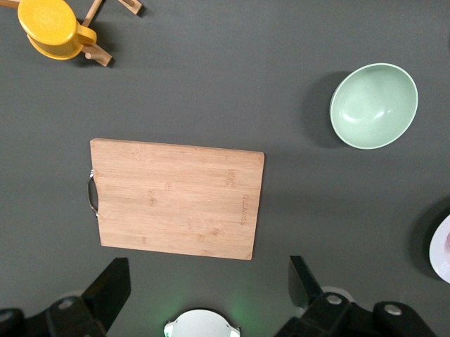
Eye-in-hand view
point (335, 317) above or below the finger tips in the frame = Below.
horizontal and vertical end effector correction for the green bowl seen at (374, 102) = Right by 0.262 m, up by 0.154 m.
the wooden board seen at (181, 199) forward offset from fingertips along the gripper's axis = 0.378 m.
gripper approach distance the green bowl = 0.315 m.
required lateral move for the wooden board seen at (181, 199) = Left.
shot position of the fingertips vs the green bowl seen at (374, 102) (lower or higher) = Lower.
